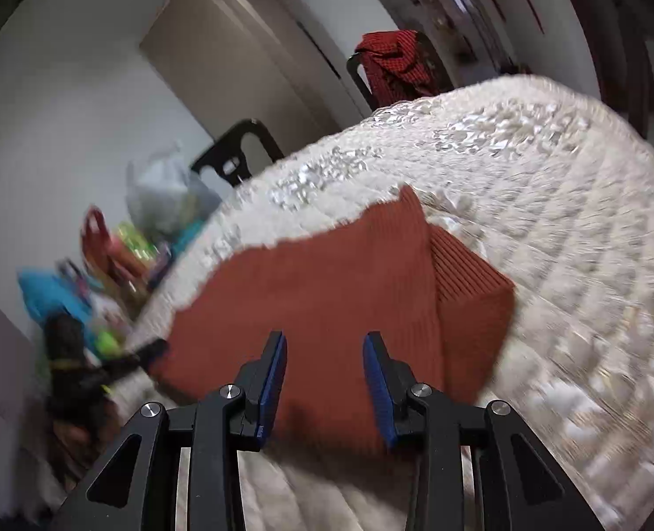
In three-dimensional space, how far apart are the spot at (290, 159) and the spot at (375, 446)? roughly 0.674 meters
What's the camera depth reading for the spot at (288, 78)? roughly 0.933 meters
Report the depth value at the spot at (375, 446). roughly 0.108 meters
Is the camera closer to the spot at (113, 248) than to the spot at (357, 344)? no
The spot at (139, 194): less than 0.4 meters from camera? no
What's nearer the camera in this picture, the spot at (369, 243) or the spot at (290, 159)? the spot at (369, 243)
